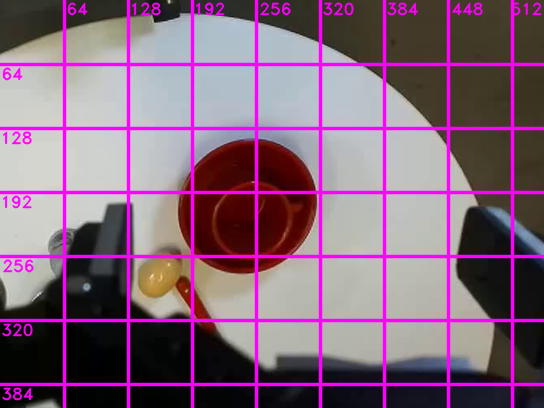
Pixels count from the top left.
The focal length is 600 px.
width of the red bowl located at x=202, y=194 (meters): 0.153
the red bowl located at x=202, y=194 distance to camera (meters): 0.663
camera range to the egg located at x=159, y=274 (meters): 0.693
